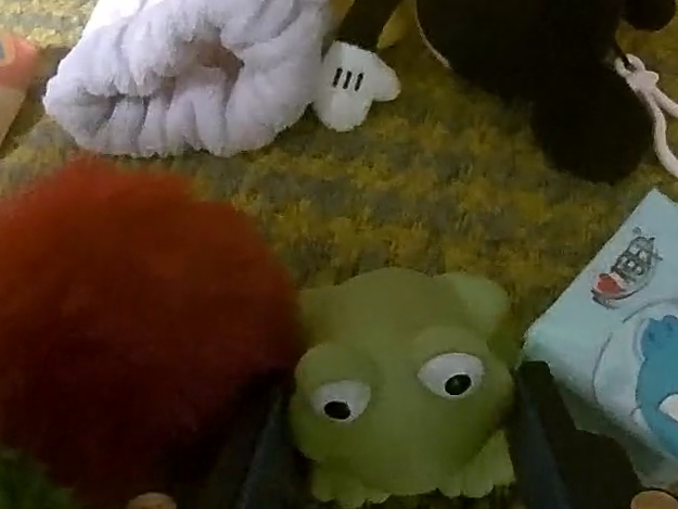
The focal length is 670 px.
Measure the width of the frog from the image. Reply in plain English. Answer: 37 mm, roughly.
